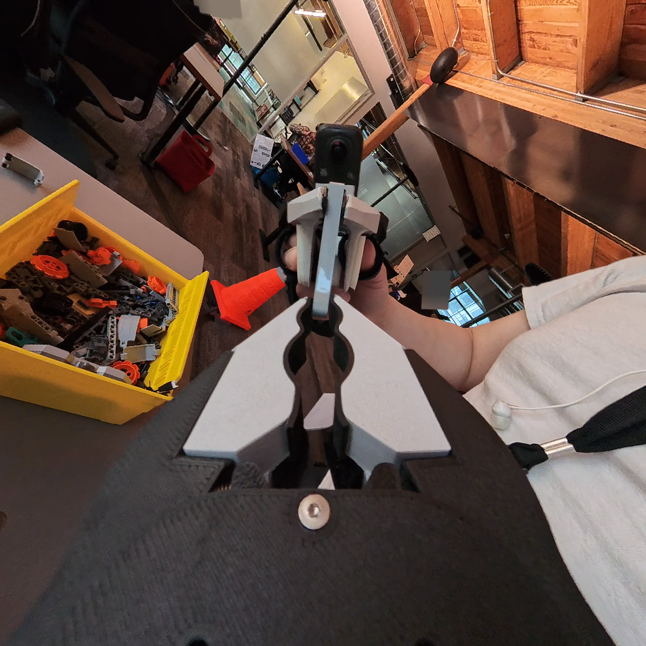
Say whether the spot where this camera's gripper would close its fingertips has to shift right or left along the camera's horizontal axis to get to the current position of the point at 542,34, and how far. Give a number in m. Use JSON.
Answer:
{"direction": "right", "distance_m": 2.235}

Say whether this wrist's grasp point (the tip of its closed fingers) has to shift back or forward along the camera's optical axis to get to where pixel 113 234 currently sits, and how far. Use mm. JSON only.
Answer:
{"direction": "forward", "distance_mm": 292}

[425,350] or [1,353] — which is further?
[425,350]

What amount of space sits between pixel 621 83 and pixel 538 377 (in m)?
3.806

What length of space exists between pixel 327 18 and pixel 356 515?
6.961m

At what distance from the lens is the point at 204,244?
2.083 m

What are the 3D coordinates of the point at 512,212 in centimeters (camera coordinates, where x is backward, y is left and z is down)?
(-479.3, -335.9, -196.0)

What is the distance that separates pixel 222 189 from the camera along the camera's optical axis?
2.941 metres

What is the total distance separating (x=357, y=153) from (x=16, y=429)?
43.5 cm

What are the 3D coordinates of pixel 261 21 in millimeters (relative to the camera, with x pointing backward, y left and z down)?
(-4197, 946, -4676)

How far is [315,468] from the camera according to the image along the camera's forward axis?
164.4 centimetres

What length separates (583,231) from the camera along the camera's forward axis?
377.0 cm

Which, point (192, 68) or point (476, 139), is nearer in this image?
point (192, 68)

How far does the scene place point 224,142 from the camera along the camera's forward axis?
3987mm

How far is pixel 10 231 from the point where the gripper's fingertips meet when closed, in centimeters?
36.4

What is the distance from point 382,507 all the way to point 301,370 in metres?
2.189

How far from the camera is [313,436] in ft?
6.065

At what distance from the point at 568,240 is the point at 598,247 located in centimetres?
60.0

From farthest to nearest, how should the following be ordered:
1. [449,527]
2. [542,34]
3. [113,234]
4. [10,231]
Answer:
[542,34], [113,234], [10,231], [449,527]

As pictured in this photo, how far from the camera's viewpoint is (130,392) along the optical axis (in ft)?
0.947

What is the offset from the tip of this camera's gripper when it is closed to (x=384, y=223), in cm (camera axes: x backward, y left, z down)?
(-6.0, -4.9, -6.3)

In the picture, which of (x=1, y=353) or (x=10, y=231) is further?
(x=10, y=231)

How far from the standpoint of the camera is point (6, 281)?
0.324 m

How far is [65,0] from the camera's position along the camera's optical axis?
3.115 feet

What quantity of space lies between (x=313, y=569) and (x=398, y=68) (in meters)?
5.966

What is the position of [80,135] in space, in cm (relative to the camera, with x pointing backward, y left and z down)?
(-161.5, 144.6, -111.5)

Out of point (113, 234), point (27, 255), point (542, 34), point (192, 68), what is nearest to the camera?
point (27, 255)
